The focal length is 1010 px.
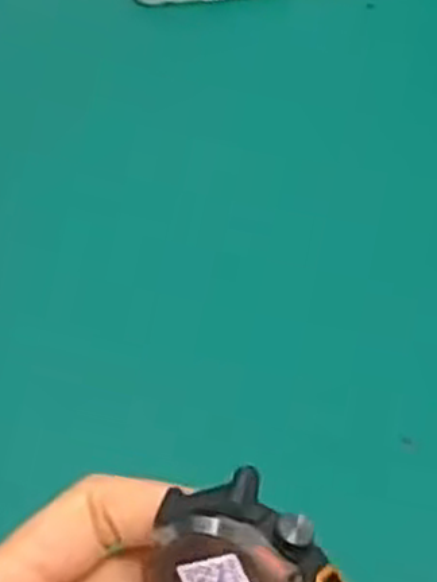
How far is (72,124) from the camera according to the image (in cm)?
42.8

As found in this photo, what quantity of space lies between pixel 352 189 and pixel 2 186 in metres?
0.145

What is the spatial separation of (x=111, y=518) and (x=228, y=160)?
219 mm

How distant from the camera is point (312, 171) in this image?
427mm

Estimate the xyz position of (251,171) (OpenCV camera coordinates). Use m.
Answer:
(0.014, -0.051, 0.427)

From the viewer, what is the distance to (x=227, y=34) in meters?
0.466

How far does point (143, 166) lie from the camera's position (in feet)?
1.390

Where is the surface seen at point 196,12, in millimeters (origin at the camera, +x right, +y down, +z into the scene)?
(-10, -131, 470)

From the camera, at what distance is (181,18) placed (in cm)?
46.8

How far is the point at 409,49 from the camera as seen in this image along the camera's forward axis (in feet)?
1.500

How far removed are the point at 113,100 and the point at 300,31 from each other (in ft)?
0.313

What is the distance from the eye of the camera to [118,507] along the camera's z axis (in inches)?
9.53

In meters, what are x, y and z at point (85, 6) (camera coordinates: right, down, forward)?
(-0.062, -0.133, 0.464)

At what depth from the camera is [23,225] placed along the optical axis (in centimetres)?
40.0

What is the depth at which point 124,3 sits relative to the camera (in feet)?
1.538

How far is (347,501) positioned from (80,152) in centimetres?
18.3
